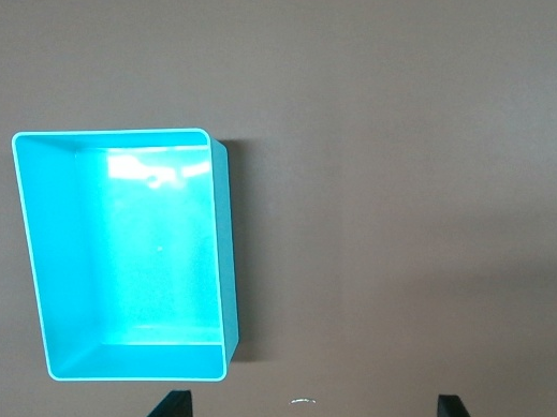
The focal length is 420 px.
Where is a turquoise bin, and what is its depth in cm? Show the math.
Position in the image: (127, 208)
Endpoints: (118, 131), (134, 378)
Size in the image = sqrt((134 - 118)**2 + (378 - 131)**2) = 248 px
True size ~ 32.4 cm
Distance = focal length * true size / size in the image = 420 * 32.4 / 248 = 54.9 cm
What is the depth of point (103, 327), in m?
0.64
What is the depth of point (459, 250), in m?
0.61
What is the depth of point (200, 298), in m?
0.63
